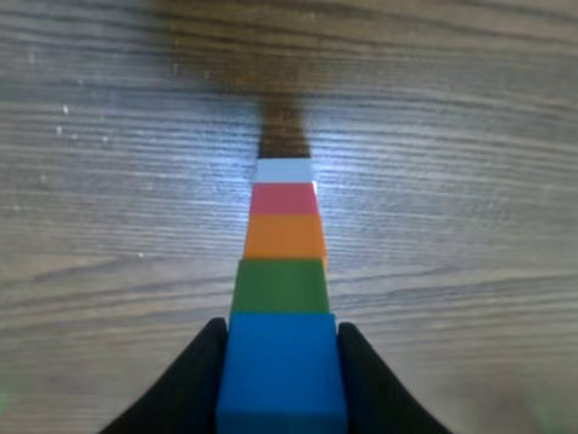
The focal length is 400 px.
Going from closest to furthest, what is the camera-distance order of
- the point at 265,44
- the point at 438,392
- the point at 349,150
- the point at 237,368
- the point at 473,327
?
1. the point at 237,368
2. the point at 265,44
3. the point at 349,150
4. the point at 473,327
5. the point at 438,392

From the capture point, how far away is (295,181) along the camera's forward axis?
157 millimetres

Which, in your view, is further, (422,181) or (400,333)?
(400,333)

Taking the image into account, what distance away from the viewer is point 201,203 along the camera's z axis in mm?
197

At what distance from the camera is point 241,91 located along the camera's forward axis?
0.171m

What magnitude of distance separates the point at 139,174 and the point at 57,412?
0.673 feet

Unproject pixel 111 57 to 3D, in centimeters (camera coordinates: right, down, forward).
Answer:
(-7.4, -6.6, 16.2)

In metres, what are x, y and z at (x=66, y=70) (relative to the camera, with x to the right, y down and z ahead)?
(-0.094, -0.062, 0.164)

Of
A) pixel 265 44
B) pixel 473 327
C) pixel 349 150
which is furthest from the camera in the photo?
pixel 473 327

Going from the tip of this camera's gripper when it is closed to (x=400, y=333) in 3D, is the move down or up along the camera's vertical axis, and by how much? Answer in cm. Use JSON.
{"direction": "down", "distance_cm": 4.1}

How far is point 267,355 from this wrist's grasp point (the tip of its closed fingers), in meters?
0.018

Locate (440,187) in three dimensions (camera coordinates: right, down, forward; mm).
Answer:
(75, -15, 197)

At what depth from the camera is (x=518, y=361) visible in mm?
263

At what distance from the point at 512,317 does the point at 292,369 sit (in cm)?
21.6

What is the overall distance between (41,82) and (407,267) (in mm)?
200

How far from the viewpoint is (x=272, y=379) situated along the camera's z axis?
0.251 feet

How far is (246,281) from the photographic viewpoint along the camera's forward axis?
0.331ft

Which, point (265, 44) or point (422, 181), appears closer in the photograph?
point (265, 44)

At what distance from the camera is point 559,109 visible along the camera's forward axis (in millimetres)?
180

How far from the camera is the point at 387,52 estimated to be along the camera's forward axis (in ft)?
0.542

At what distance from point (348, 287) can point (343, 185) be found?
6.5 centimetres

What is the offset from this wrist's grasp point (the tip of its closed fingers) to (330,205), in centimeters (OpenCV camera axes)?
(2.3, -3.7, 10.1)

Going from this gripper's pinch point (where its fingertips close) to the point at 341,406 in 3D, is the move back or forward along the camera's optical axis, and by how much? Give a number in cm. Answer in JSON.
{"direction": "back", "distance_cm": 3.4}

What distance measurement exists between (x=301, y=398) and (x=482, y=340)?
0.220 m

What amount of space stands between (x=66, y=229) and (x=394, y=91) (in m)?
0.175

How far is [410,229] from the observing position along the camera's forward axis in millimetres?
208

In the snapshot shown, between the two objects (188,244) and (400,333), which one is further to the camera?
(400,333)
